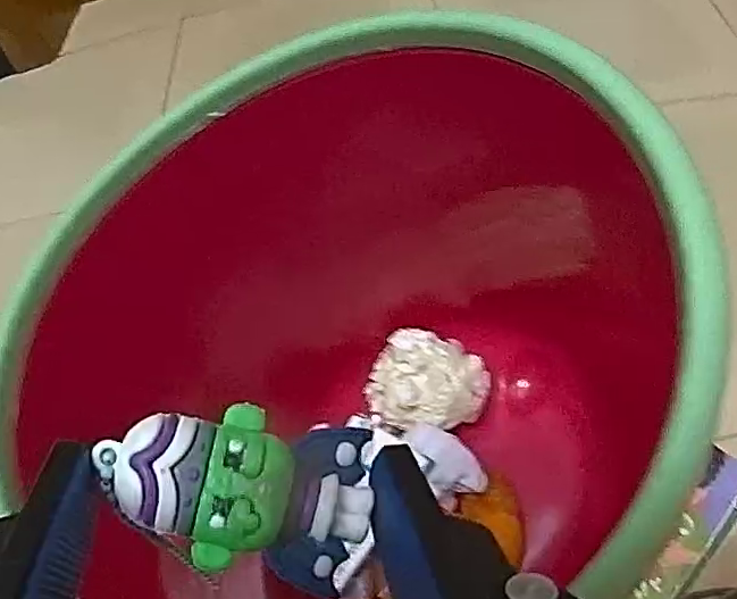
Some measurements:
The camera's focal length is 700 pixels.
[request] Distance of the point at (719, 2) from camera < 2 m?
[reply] yes
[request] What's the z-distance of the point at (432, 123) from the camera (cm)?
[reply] about 28 cm
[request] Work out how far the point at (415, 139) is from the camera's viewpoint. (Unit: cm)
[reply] about 29 cm
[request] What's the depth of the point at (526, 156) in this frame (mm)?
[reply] about 266 mm
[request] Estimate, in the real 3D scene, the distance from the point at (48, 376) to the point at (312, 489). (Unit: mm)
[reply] about 170 mm
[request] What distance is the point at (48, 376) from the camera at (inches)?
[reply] about 10 in
